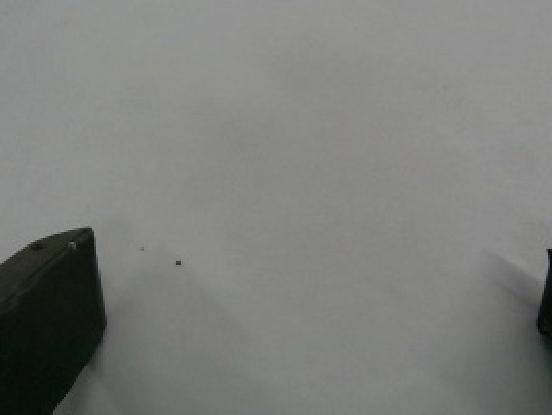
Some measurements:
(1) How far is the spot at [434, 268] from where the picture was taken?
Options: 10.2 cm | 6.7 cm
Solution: 10.2 cm
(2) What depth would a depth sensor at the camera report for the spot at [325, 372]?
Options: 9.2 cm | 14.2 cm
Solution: 9.2 cm
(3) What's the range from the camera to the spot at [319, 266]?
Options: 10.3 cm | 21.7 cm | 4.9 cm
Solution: 10.3 cm
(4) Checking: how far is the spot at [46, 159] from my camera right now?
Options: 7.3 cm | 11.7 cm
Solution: 11.7 cm
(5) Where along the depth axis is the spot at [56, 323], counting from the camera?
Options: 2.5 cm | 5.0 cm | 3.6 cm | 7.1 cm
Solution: 7.1 cm
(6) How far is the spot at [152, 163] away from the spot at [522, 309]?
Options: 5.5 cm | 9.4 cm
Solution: 9.4 cm
